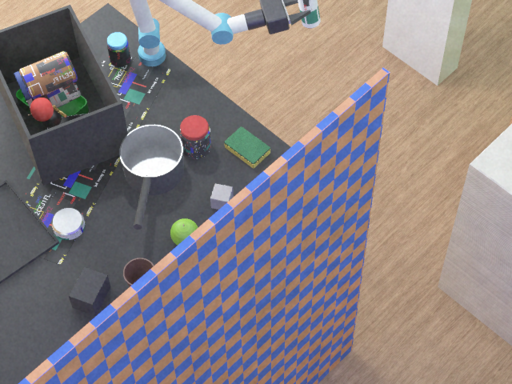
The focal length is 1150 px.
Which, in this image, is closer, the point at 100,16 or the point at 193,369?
the point at 193,369

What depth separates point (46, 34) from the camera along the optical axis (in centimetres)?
323.4

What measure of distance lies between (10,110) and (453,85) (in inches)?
75.79

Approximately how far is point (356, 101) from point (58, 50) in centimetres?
110.9

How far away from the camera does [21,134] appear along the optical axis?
3.159 meters

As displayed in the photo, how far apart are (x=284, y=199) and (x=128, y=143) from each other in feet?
2.277

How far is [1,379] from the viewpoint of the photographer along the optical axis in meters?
2.841

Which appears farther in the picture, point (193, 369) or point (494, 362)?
point (494, 362)

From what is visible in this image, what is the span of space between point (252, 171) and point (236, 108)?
0.220 m

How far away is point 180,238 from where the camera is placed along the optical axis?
9.787 feet

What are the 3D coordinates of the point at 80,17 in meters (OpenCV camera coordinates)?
(-0.714, -0.711, 4.682)

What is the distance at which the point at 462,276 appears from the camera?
3.822 m

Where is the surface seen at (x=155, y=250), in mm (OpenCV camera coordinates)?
(-264, 155, 3029)

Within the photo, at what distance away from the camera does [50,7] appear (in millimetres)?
4712

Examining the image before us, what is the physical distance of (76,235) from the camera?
3.038 meters

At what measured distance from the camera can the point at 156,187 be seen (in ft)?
10.131

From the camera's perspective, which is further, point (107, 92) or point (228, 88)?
point (228, 88)

